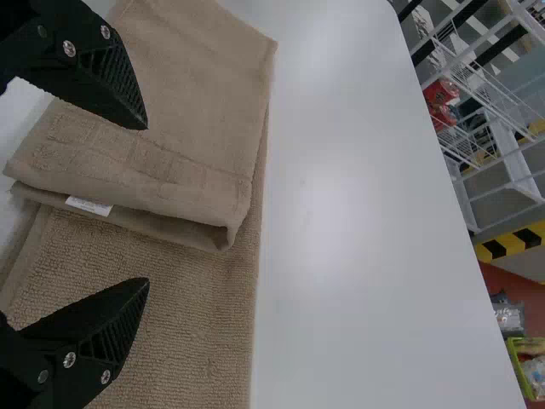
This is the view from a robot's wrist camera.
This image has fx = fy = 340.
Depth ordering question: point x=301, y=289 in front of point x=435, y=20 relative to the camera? Yes.
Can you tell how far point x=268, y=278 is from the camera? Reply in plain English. Point x=268, y=278 sits about 29.8 centimetres away.
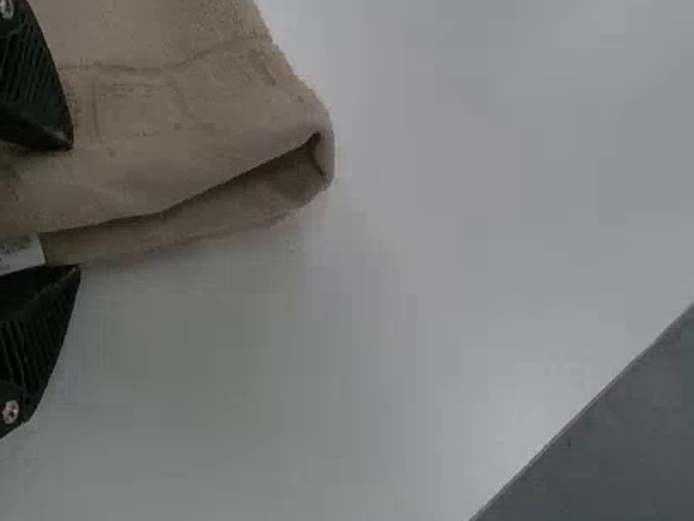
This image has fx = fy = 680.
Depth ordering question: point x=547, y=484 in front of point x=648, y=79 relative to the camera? No.
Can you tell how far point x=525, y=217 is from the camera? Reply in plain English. Point x=525, y=217 sits about 28.2 centimetres away.
